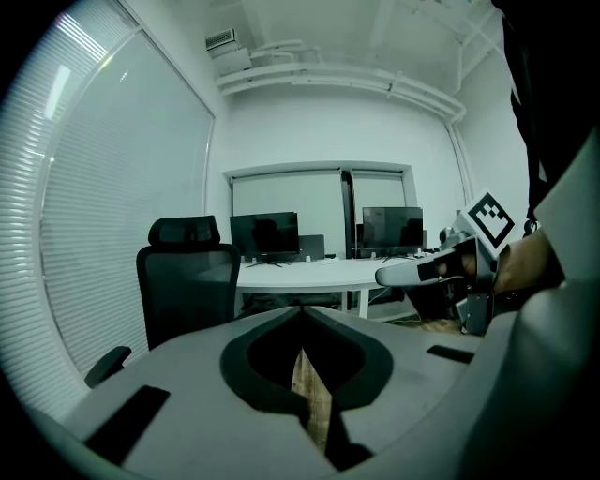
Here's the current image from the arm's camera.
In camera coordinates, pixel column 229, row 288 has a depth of 61 centimeters.
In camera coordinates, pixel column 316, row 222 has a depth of 160 centimeters.
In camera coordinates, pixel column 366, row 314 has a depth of 82 centimeters.
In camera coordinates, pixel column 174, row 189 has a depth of 82 centimeters.
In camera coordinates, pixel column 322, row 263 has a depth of 122 centimeters.
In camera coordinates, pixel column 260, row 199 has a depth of 162 centimeters.
